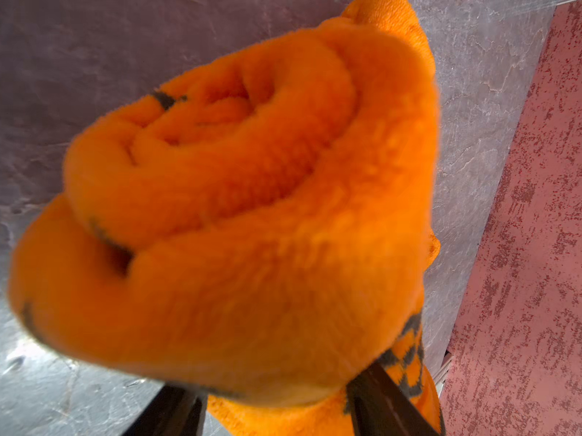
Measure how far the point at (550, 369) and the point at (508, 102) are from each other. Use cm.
about 48.5cm

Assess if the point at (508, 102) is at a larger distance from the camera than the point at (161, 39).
yes

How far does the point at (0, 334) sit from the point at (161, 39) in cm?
about 12.7cm

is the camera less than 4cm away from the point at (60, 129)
no

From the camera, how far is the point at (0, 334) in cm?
about 8.9cm

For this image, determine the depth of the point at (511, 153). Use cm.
about 53.2cm

